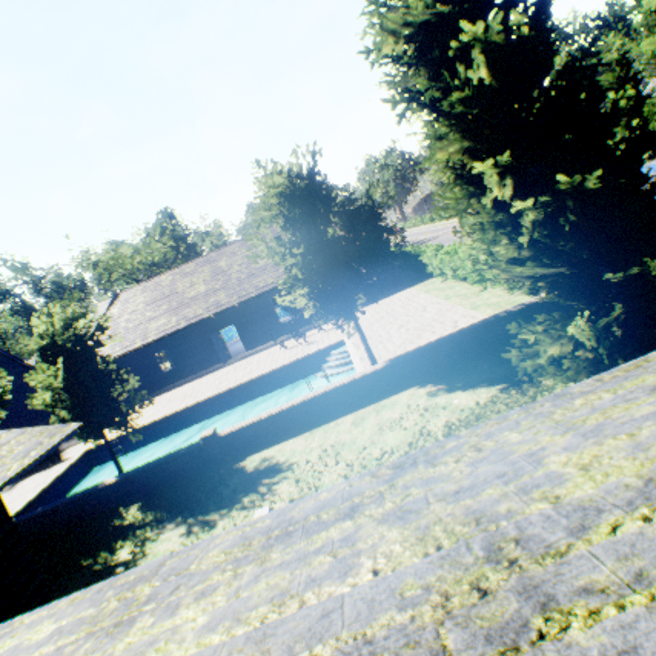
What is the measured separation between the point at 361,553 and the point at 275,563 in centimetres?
63

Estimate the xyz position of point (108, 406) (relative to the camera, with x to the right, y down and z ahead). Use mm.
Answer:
(-6866, 2394, 15218)

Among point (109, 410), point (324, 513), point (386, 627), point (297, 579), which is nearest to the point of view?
point (386, 627)

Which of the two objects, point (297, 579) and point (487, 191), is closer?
point (297, 579)

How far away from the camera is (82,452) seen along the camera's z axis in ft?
82.1

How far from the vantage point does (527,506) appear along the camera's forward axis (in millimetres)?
2355

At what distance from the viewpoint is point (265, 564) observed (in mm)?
2989

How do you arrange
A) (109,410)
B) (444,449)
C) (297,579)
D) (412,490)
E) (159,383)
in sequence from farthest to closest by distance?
(159,383)
(109,410)
(444,449)
(412,490)
(297,579)

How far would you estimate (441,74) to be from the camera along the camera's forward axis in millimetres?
9345

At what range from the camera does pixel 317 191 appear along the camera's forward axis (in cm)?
1500

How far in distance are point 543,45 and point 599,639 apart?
9.22m

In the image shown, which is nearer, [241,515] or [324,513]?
[324,513]

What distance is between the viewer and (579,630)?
59.1 inches

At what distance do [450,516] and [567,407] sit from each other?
4.70ft

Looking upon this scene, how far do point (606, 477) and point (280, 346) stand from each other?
29.2 m

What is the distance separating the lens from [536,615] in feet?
5.36

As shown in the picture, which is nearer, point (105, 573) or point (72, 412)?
point (105, 573)

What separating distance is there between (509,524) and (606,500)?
15.8 inches

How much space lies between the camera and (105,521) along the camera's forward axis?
47.0ft

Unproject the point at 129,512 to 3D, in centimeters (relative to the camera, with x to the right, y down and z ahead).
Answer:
(-571, 522, 1427)

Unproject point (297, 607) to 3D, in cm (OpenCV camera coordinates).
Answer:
(-15, 125, 232)

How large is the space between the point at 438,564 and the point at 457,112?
27.8ft

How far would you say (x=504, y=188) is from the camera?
8.92 m
